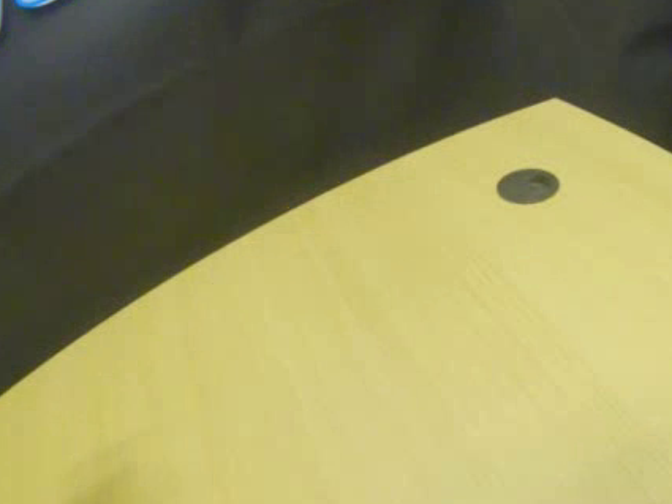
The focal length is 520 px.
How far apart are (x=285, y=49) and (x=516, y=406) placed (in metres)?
0.43

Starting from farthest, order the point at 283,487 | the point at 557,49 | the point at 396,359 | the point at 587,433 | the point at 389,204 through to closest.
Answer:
the point at 557,49
the point at 389,204
the point at 396,359
the point at 283,487
the point at 587,433

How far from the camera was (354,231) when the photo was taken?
458 millimetres

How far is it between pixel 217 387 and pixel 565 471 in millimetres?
249

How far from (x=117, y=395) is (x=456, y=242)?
0.31 meters

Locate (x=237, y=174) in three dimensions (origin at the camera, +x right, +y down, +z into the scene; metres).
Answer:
(-0.106, -0.099, 0.558)

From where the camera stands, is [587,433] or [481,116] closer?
[587,433]

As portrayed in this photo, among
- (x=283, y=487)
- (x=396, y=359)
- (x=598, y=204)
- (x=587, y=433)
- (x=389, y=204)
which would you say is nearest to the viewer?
(x=587, y=433)

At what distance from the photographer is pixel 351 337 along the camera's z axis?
1.161 ft

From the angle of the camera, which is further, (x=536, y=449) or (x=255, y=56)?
(x=255, y=56)

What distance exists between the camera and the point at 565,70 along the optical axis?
57.8cm

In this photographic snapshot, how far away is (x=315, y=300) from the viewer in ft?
1.31

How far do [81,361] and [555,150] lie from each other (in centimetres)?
51.1

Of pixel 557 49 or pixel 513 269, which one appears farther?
pixel 557 49

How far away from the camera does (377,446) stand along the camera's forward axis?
0.28 m

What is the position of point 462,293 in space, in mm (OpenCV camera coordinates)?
(86, 30, 350)

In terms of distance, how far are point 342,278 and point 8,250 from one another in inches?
15.67

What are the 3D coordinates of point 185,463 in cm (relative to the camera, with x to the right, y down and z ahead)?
(-10.7, 15.3, 31.5)

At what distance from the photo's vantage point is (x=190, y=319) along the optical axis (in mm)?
444

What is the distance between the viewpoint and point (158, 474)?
31.6 centimetres

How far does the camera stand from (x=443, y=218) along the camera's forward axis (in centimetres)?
42.9

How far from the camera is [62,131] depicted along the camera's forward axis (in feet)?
1.54

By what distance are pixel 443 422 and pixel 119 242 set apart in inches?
17.10
